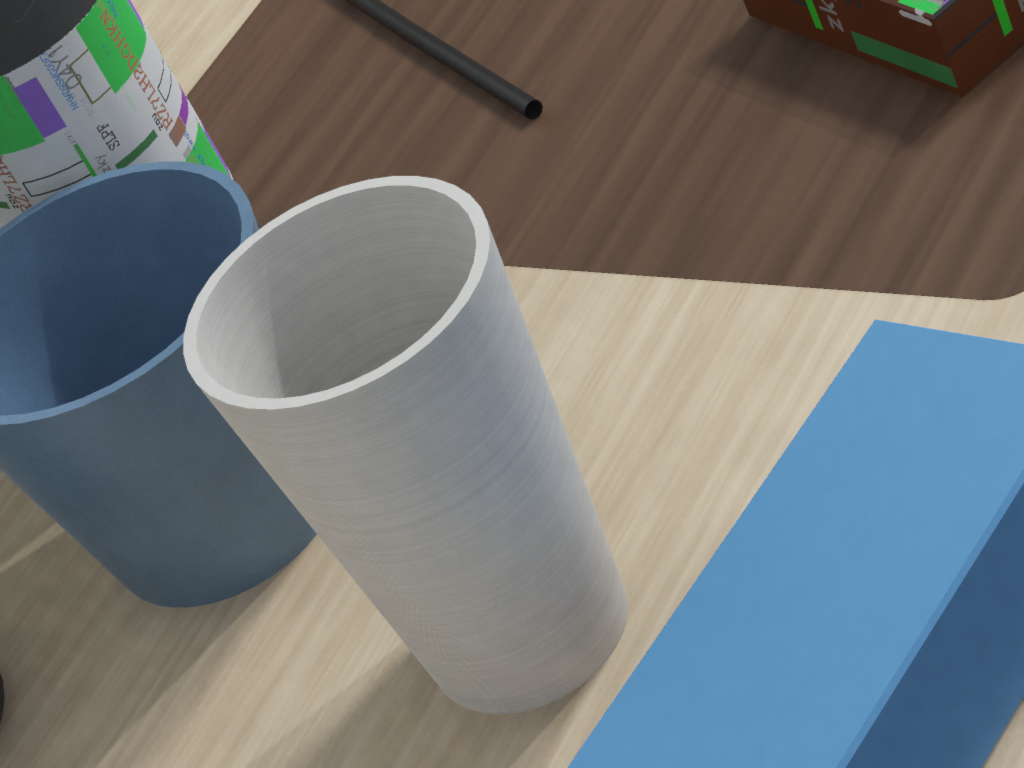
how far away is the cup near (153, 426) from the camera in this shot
It's 64.8 cm away.
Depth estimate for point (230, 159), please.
I'd say 84.2 cm.
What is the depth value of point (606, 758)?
55.1 cm or so.
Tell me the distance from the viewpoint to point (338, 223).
The depth is 60.7 cm.
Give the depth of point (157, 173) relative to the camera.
Close to 69.8 cm.
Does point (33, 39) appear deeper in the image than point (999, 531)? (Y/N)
Y
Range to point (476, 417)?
About 57.2 cm from the camera.
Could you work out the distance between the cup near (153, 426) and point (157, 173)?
8.0 cm or so.
